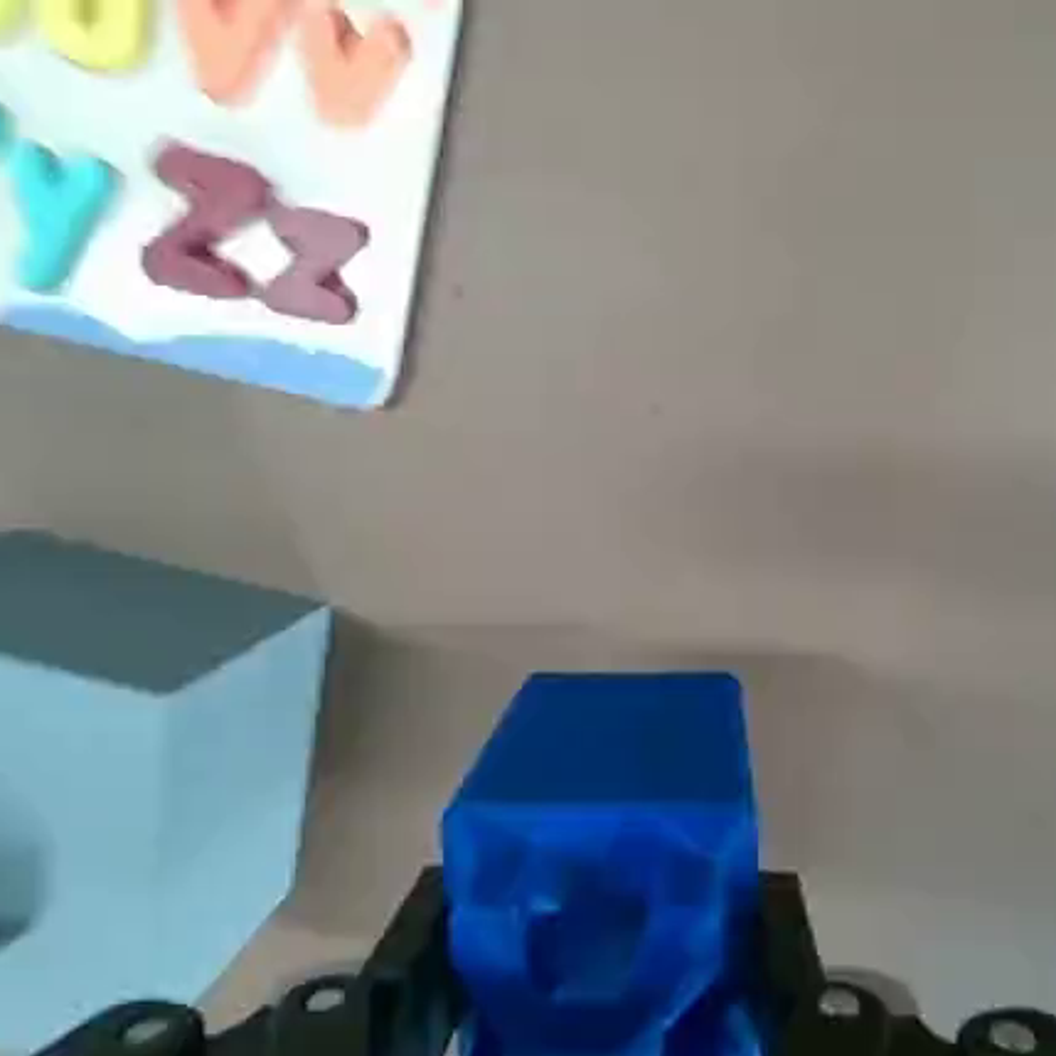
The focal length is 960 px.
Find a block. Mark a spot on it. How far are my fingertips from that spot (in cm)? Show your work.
Where the fingertips would meet: at (613, 914), depth: about 15.6 cm
Block: at (601, 818), depth: about 13.1 cm
Forward = object depth - fingertip depth = 13.1 - 15.6 = -2.5 cm
Right of the fingertips: about 0.0 cm
Down from the fingertips: about -2.1 cm
Straight-line distance = sqrt(forward^2 + right^2 + down^2) = sqrt((-2.5)^2 + 0.0^2 + (-2.1)^2) = 3.3 cm
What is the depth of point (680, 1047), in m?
0.132
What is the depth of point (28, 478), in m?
0.257
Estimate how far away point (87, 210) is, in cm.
23.5
